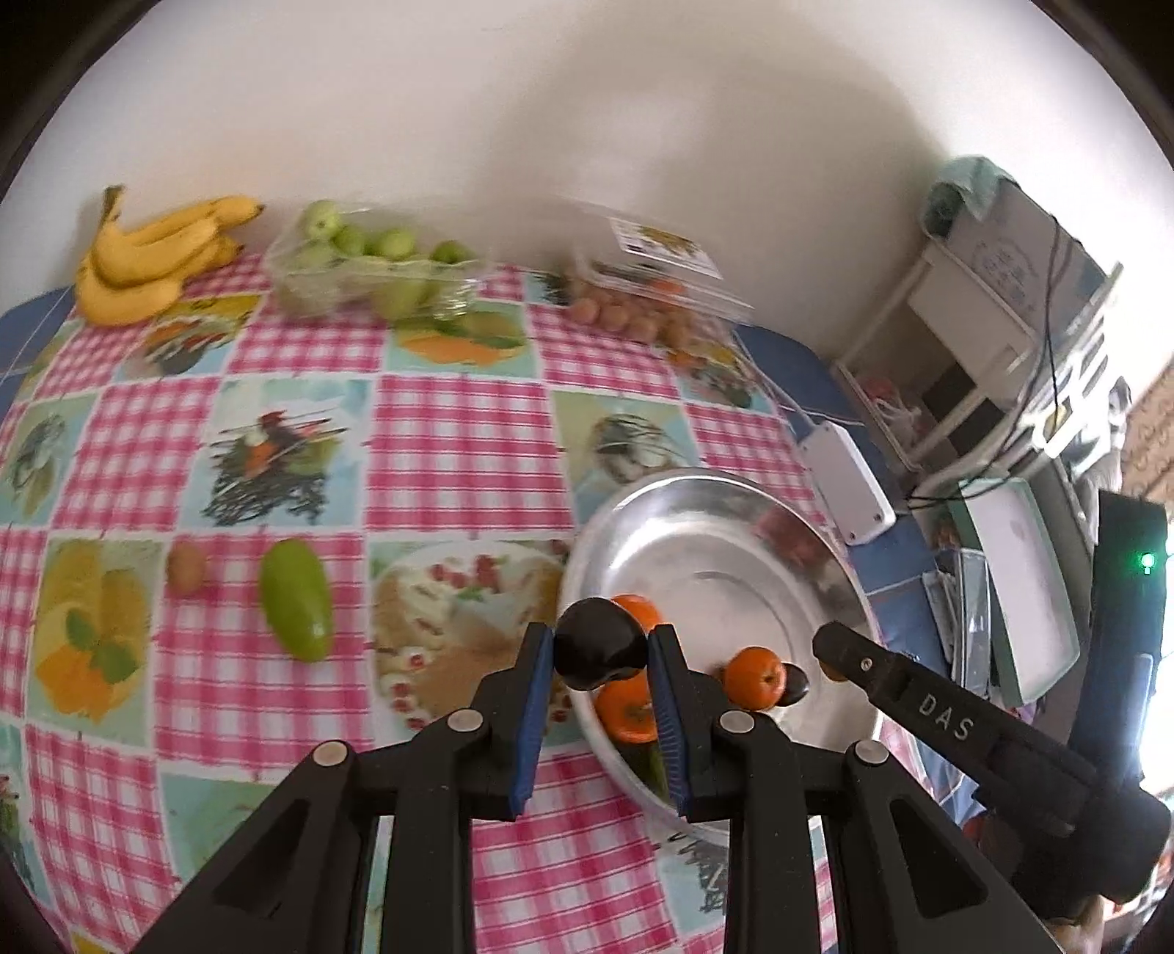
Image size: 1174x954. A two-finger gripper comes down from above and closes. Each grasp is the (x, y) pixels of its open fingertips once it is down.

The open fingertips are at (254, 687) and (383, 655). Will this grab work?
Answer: No

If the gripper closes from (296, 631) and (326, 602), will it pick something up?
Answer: No

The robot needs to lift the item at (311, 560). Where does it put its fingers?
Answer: [[249, 615], [356, 604]]

